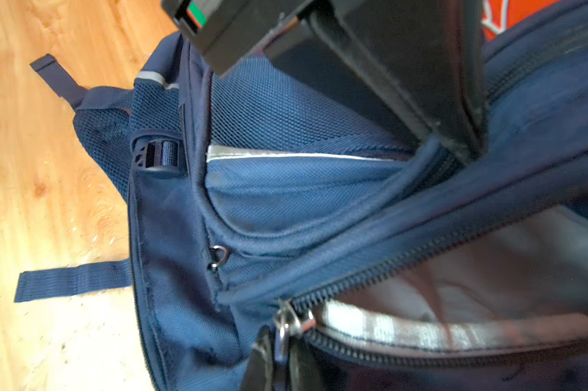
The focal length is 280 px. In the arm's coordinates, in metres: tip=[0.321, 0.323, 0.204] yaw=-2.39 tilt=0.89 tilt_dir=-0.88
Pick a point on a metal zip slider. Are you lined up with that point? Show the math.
Metal zip slider: at (291, 323)
Spot straight below the gripper: (278, 337)
Offset right in the picture ≈ 0.002 m
Offset up in the picture ≈ 0.005 m
Picture right, in the arm's axes = (cos(yaw), sin(yaw)) = (cos(-2.39), sin(-2.39)) = (-0.731, -0.683)
Picture up, in the arm's axes = (-sin(yaw), cos(yaw)) = (0.683, -0.731)
Move = offset right · picture right + offset up · picture up = 0.002 · (-0.731, -0.683) + 0.005 · (0.683, -0.731) = (0.002, -0.005) m
Goal = tip + move = (0.321, 0.323) + (0.002, -0.005) = (0.323, 0.318) m
Distance to move = √(0.002² + (-0.005)²) = 0.005 m
Lined up (within 0.02 m)? 0.005 < 0.02, so yes
